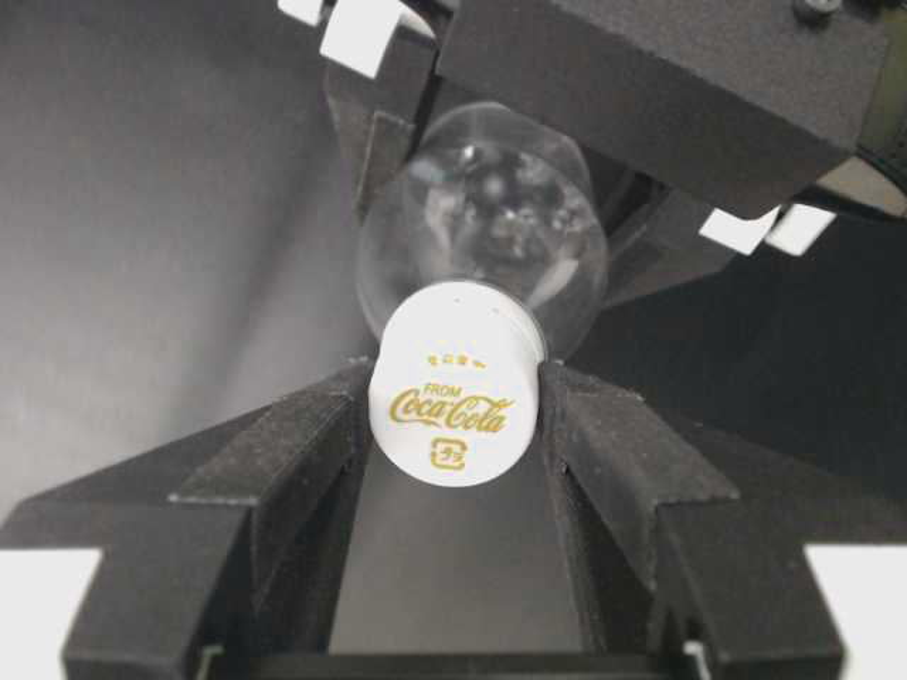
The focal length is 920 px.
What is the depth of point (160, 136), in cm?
34.4
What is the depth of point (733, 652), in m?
0.077
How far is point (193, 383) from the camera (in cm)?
37.9
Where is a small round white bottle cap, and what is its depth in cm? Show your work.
Position in the image: (454, 404)
Edge pixels: (443, 484), (467, 280)
Span in pixels = √((467 - 443)² + (484 - 280)²) = 205 px
Real span ≈ 3.7 cm
Distance from the camera = focal length · real span / span in pixels = 920 · 3.7 / 205 = 16.6 cm
